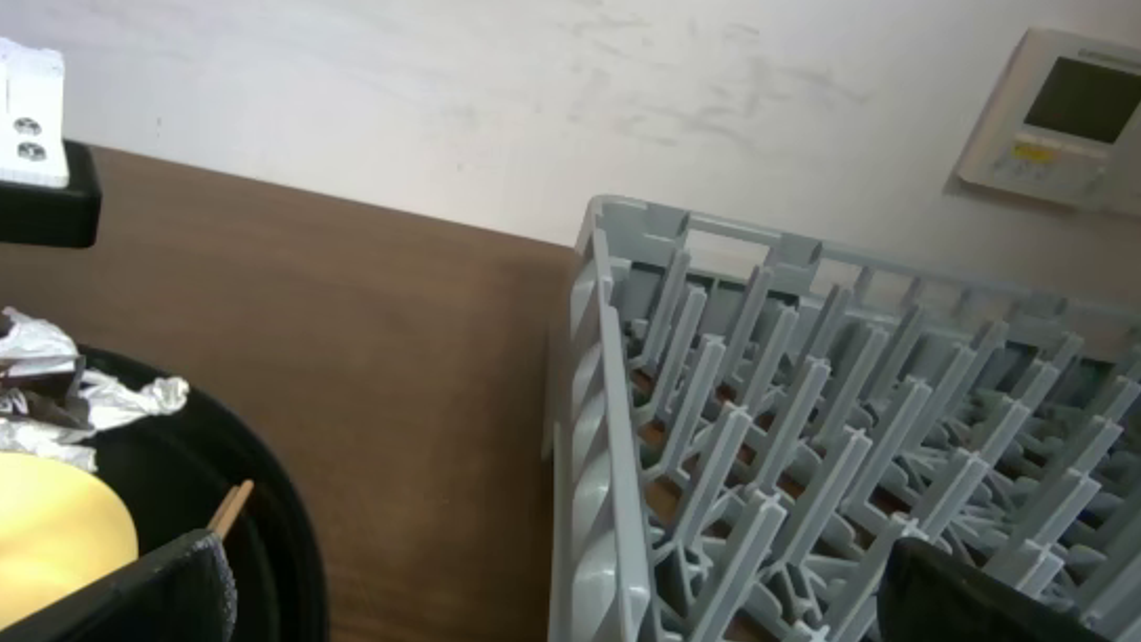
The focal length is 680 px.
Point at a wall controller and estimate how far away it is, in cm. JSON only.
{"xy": [1083, 143], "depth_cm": 55.4}
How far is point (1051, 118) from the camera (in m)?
0.545
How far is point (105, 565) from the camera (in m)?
0.221
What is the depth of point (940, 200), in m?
0.592
